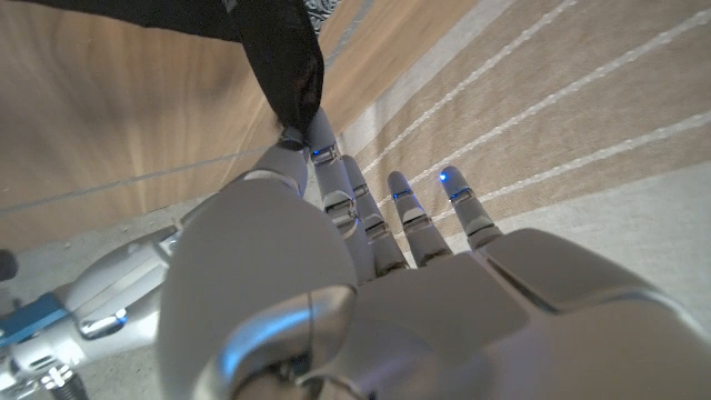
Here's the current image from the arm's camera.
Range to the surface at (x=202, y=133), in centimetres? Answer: The surface at (x=202, y=133) sits 41.1 cm from the camera.
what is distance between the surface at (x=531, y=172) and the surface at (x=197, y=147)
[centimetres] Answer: In the real scene, the surface at (x=531, y=172) and the surface at (x=197, y=147) are separated by 61.9 cm, point to point.
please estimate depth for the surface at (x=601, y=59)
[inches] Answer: In camera coordinates, the surface at (x=601, y=59) has a depth of 14.3 in.
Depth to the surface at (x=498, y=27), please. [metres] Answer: Looking through the camera, the surface at (x=498, y=27) is about 0.445 m away.
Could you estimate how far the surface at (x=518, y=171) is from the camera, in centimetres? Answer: The range from the camera to the surface at (x=518, y=171) is 48.2 cm.
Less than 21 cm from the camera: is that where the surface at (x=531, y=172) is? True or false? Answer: False
